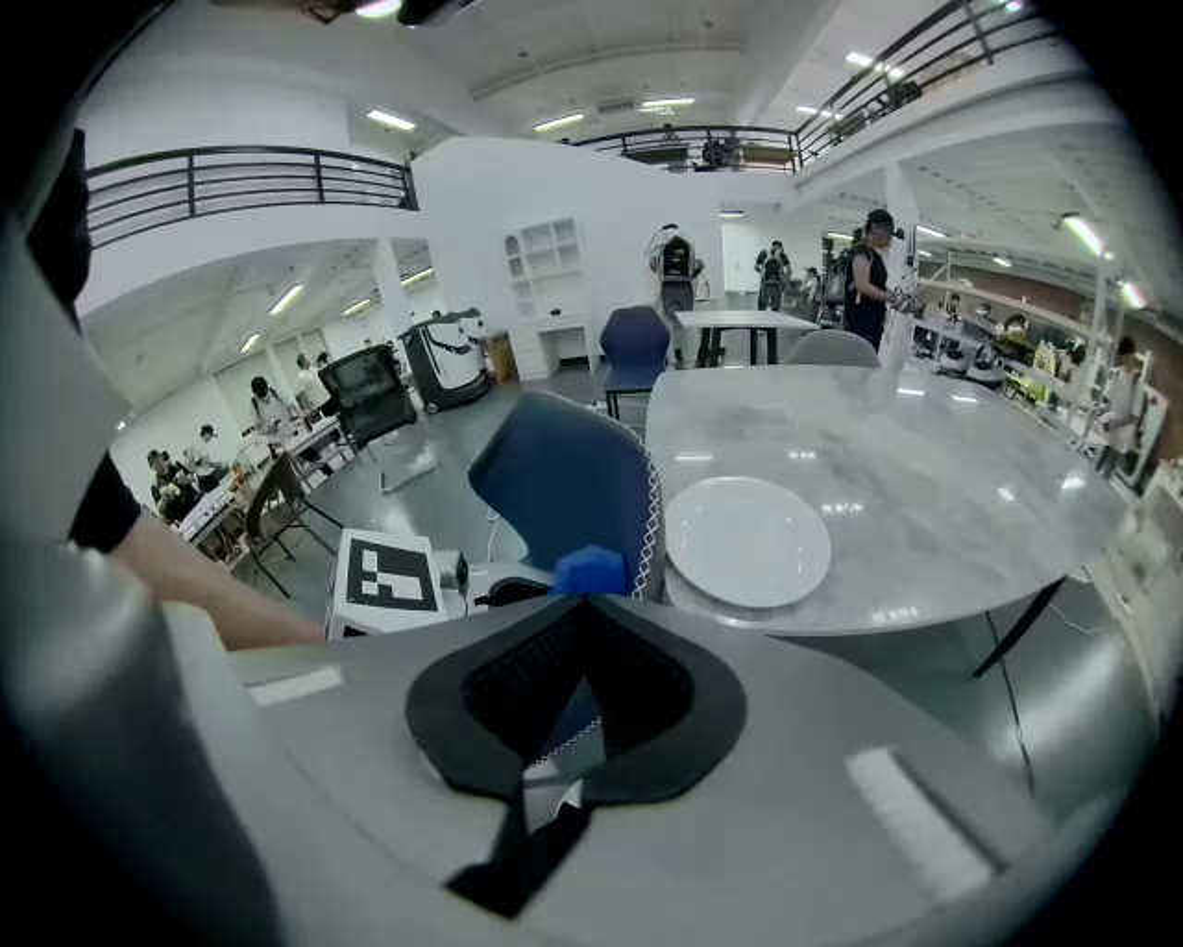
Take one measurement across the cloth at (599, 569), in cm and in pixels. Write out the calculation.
Actual size ≈ 5.4 cm
Edge pixels: (555, 569), (625, 569)
Size in pixels = 625 − 555 = 70 px
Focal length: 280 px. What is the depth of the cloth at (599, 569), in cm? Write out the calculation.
Distance = focal length × actual size ÷ size in pixels = 280 × 5.4 ÷ 70 = 21.6 cm
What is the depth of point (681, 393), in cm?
53.1
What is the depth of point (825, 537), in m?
0.191
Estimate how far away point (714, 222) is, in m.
2.396
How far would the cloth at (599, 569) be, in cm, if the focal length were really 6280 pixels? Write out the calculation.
Distance = focal length × actual size ÷ size in pixels = 6280 × 5.4 ÷ 70 = 484.5 cm
